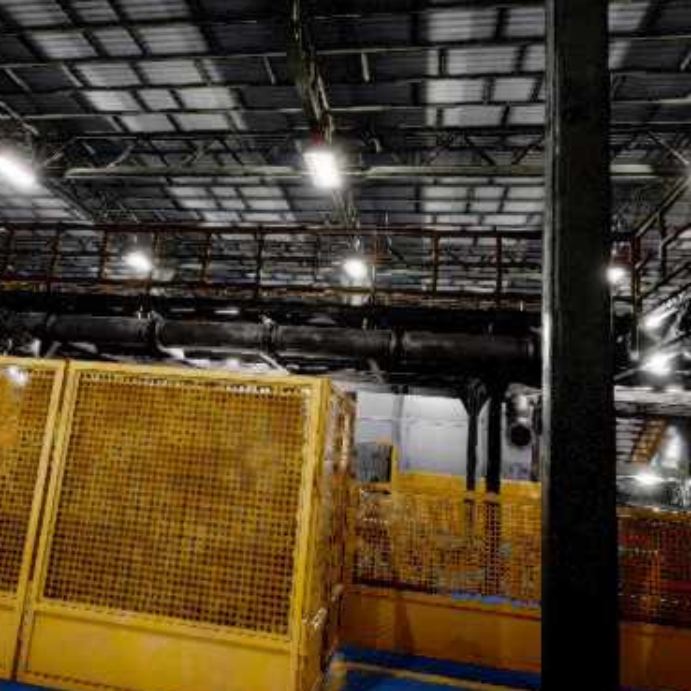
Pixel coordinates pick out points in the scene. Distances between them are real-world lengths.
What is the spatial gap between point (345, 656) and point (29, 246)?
24.2m

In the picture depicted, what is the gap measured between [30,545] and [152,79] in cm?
1093

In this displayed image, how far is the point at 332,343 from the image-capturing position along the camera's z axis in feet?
30.7

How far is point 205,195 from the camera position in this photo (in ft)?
59.3

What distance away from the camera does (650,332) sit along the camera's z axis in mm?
8939

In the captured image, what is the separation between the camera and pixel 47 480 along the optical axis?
4.34 m

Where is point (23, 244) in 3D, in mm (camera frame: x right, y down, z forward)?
(-13528, -4233, 23940)

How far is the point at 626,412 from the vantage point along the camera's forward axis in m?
15.6

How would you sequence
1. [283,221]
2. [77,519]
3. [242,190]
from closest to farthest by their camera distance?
[77,519]
[242,190]
[283,221]

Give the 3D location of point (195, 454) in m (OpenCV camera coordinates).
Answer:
(-1.09, 0.78, 4.25)

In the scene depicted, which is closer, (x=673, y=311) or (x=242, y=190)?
(x=673, y=311)

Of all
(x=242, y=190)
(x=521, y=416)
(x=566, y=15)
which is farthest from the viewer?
(x=242, y=190)

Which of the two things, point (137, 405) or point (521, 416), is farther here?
point (521, 416)

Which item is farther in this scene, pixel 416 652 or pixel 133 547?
pixel 416 652

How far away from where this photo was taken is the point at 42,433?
4515 millimetres

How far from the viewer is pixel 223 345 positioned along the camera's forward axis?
960 centimetres

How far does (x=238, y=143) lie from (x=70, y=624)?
12.8 metres

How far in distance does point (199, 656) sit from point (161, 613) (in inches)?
14.8

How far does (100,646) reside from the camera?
4070 millimetres

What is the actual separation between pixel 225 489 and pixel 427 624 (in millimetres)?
2674

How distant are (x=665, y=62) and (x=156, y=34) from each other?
9.38 metres

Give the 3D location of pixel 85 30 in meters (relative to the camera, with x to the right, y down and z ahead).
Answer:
(-4.94, -5.95, 10.77)

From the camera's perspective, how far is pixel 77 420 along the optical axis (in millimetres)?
4400
